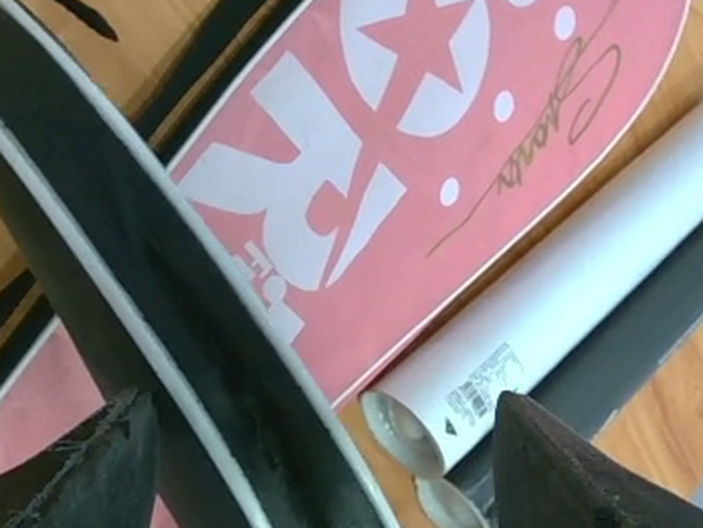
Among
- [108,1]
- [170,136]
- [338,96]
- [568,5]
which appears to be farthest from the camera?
[568,5]

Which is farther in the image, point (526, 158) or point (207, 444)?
point (526, 158)

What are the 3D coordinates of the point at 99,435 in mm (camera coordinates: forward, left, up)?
(115, 34, -23)

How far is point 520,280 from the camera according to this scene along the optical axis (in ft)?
1.78

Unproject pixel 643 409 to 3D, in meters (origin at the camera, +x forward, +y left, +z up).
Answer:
(0.774, -0.258, -0.129)

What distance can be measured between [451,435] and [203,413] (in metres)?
0.35

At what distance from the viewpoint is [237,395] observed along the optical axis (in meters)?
0.15

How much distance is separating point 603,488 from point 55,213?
94mm

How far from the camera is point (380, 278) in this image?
1.546 ft

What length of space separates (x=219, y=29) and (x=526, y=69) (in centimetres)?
19.5

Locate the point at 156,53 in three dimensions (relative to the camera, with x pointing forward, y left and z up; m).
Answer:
(0.378, 0.084, 0.090)

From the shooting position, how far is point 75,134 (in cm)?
14.3

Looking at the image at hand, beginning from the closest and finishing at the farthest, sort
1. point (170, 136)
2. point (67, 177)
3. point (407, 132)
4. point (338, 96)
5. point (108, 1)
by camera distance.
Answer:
point (67, 177)
point (108, 1)
point (170, 136)
point (338, 96)
point (407, 132)

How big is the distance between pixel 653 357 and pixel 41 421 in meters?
0.43

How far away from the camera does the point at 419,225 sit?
0.48 meters

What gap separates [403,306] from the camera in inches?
19.43

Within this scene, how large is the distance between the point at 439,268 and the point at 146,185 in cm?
36.9

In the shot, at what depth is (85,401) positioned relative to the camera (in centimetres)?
36.8

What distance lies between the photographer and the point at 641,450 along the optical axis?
2.609 feet

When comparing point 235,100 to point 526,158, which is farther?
point 526,158

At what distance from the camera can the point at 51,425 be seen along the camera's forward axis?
361 mm

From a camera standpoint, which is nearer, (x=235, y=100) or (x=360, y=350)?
(x=235, y=100)

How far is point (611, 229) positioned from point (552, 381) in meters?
0.11
